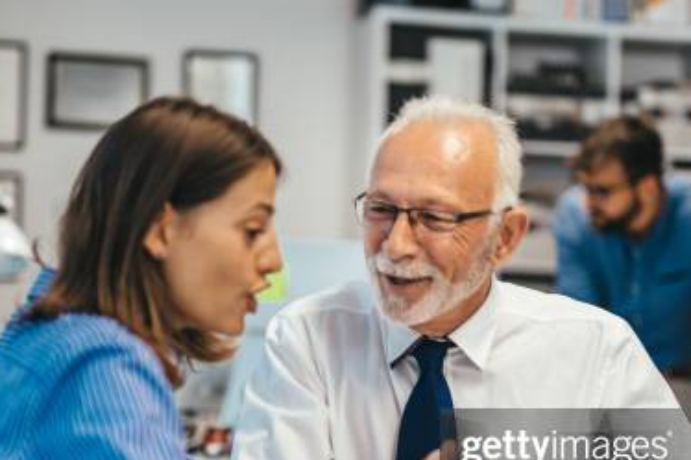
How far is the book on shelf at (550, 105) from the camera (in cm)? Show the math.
Opposite edges: (507, 99), (603, 99)
Actual size ≈ 33.3 cm
Size in the image = 603 − 507 = 96 px
Focal length ≈ 1320 px
Distance from the camera = focal length × actual size / size in the image = 1320 × 33.3 / 96 = 457.9 cm
